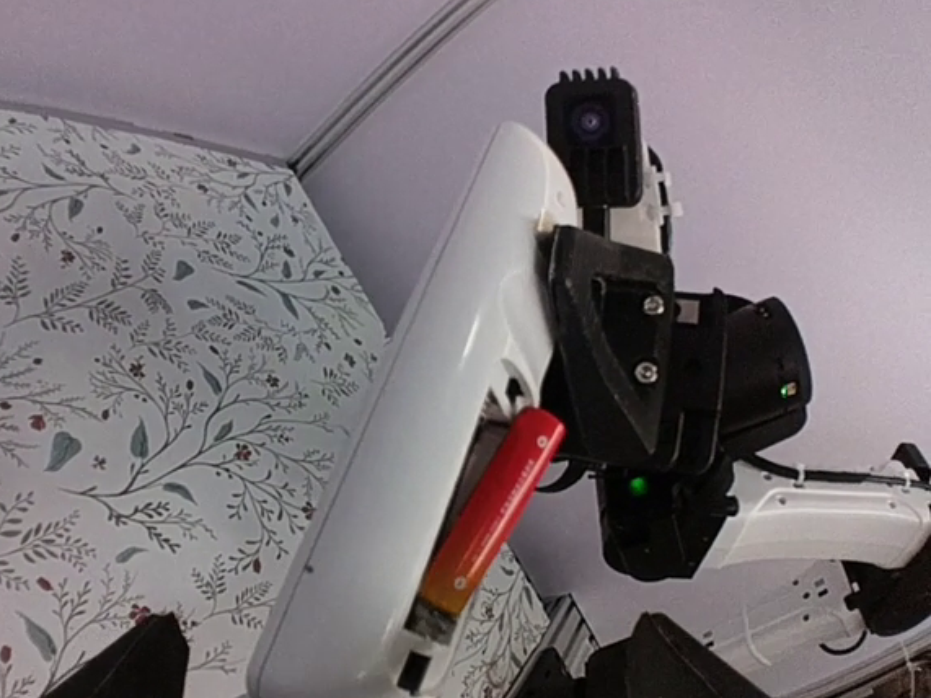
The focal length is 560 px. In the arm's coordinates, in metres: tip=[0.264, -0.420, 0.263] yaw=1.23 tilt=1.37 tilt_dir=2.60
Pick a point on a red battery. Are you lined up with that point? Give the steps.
Red battery: pixel (494, 504)
Spot straight below the gripper: (406, 656)
Offset right in the image: about -0.001 m
Offset up in the image: about 0.023 m
Image right, in the arm's axes = (cos(yaw), sin(yaw)) = (cos(1.23), sin(1.23)) = (0.334, 0.942)
Image up, in the arm's axes = (-sin(yaw), cos(yaw)) = (-0.942, 0.334)
Move = offset right * image right + offset up * image up = -0.001 * (0.334, 0.942) + 0.023 * (-0.942, 0.334) = (-0.022, 0.007) m
Target = tip + move = (0.264, -0.420) + (-0.022, 0.007) = (0.242, -0.413) m
Length of the move = sqrt((-0.022)^2 + 0.007^2) = 0.023 m
Lined up (within 0.02 m)? 0.023 >= 0.02, so no
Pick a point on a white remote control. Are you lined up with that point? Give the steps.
White remote control: pixel (395, 477)
Spot straight below the gripper: (406, 656)
Offset right in the image: about -0.023 m
Offset up in the image: about 0.018 m
Image right, in the arm's axes = (cos(yaw), sin(yaw)) = (cos(1.23), sin(1.23)) = (0.334, 0.942)
Image up, in the arm's axes = (-sin(yaw), cos(yaw)) = (-0.942, 0.334)
Move = offset right * image right + offset up * image up = -0.023 * (0.334, 0.942) + 0.018 * (-0.942, 0.334) = (-0.025, -0.016) m
Target = tip + move = (0.264, -0.420) + (-0.025, -0.016) = (0.239, -0.436) m
Length of the move = sqrt((-0.025)^2 + (-0.016)^2) = 0.030 m
Lined up (within 0.02 m)? 0.030 >= 0.02, so no
